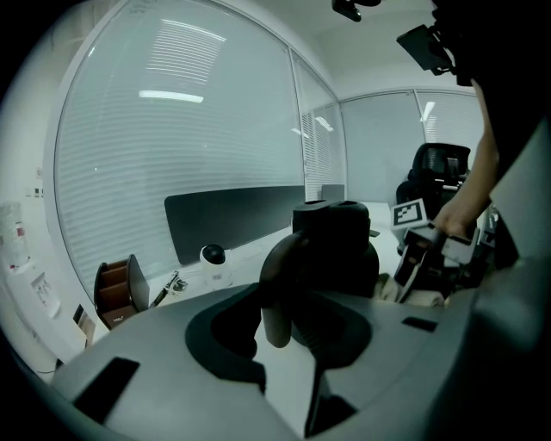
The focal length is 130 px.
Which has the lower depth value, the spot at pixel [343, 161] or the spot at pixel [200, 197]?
The spot at pixel [200, 197]
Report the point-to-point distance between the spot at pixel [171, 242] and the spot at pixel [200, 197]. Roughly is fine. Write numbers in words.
Nineteen centimetres
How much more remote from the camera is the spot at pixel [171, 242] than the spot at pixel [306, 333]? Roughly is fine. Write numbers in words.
Thirty centimetres
